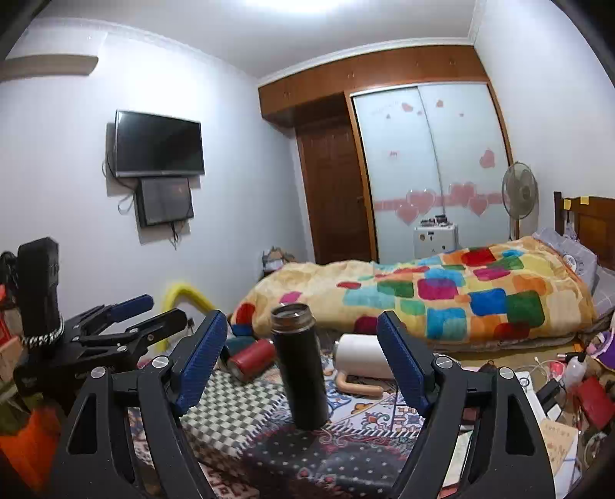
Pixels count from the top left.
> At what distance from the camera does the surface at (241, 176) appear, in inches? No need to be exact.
83 in
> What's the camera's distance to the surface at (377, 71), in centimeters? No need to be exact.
175 cm
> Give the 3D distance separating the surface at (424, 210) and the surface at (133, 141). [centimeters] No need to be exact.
235 cm
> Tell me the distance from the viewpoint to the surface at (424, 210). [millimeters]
1971 mm
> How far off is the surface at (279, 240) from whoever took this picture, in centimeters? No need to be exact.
265 cm
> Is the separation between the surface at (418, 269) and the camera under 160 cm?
yep
